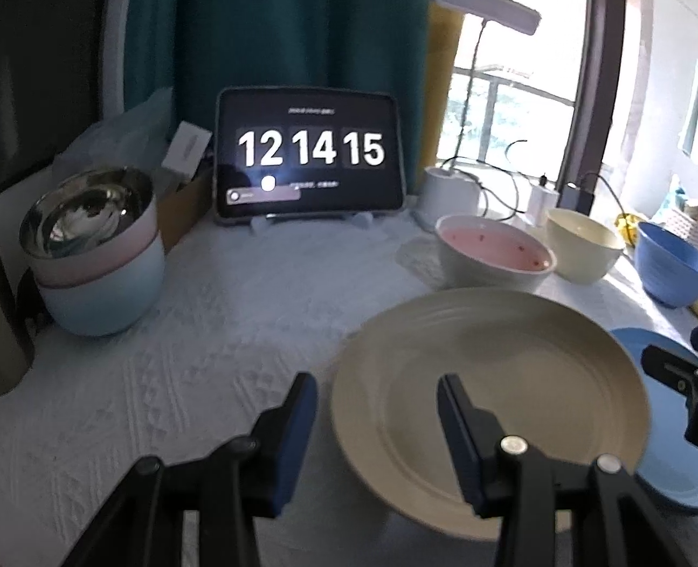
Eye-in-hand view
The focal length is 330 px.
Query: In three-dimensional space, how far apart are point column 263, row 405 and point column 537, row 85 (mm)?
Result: I get 2324 millimetres.
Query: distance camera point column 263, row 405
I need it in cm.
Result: Around 18.6 centimetres.
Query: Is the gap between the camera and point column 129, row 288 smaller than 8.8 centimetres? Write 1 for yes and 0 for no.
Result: 0
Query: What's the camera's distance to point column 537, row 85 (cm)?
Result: 159.8 centimetres from the camera.
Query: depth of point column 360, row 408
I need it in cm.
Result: 17.1 centimetres from the camera.
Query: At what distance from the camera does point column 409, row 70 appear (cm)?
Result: 37.8 centimetres, roughly.
